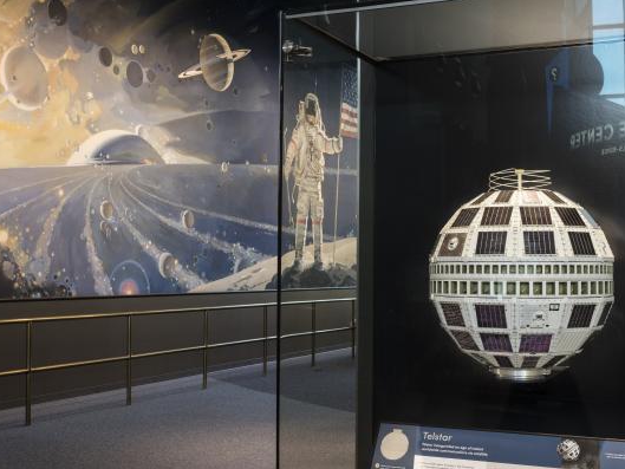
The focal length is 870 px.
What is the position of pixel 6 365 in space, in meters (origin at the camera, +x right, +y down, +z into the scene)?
(-2.18, 0.94, 6.26)

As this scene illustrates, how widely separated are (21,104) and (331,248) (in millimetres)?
4568

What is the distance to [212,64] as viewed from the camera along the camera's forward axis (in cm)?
846

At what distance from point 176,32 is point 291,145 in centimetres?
594

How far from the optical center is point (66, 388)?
678cm

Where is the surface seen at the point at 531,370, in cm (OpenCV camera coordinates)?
(57, 36, 226)

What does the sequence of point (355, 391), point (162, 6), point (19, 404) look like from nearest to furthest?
point (355, 391) → point (19, 404) → point (162, 6)

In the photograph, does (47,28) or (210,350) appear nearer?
(47,28)

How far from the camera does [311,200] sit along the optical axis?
2.43 m

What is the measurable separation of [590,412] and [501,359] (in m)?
0.38

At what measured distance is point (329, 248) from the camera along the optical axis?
2.51m

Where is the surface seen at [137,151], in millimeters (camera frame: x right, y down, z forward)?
(-1493, -705, 7544)

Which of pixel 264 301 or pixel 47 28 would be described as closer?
pixel 47 28

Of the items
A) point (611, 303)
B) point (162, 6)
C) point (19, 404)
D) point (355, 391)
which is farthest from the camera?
point (162, 6)

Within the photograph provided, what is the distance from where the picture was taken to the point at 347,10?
91.0 inches

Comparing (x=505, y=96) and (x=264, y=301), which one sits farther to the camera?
(x=264, y=301)

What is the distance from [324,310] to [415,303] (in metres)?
0.31

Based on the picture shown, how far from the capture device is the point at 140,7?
762 centimetres

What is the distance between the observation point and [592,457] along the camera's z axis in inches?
84.3

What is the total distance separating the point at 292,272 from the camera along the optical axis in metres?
2.42

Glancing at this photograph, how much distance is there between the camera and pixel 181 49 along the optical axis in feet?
26.5

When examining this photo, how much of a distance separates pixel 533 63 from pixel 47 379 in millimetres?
5140

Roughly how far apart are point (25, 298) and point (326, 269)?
4442 millimetres
